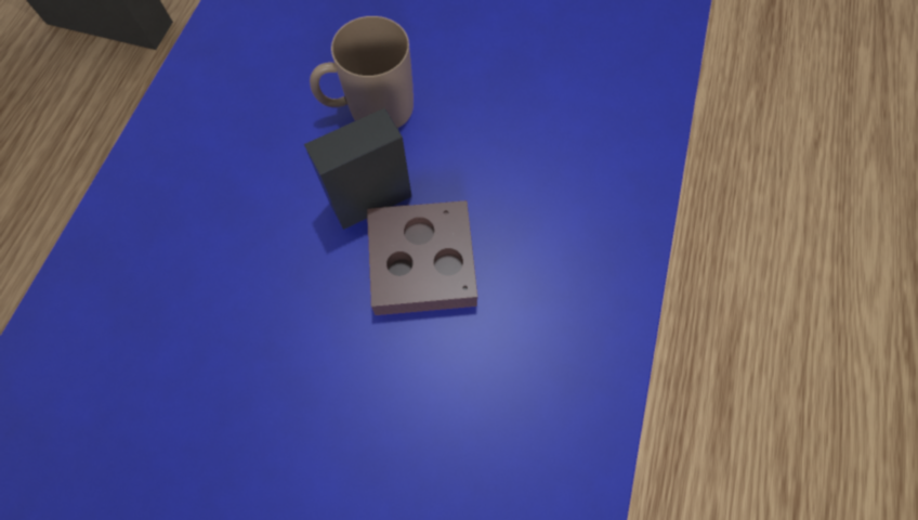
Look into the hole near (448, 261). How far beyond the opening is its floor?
1.4 cm

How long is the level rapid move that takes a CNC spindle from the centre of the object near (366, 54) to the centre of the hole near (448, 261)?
22.5 cm

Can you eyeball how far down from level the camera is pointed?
67°

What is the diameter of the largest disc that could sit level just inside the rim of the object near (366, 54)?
7.6 cm

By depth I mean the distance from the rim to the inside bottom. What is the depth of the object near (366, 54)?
8.9 cm

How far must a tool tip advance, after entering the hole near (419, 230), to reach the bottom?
1.2 cm

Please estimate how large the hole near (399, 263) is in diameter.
2.6 cm

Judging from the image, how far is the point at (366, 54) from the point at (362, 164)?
18.6 cm

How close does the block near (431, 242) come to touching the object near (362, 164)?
0.5 cm

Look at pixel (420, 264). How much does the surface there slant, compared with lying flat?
0°

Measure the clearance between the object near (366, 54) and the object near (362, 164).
5.2 cm

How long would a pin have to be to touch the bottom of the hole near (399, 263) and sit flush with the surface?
2.1 cm

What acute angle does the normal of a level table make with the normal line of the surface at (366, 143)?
0°

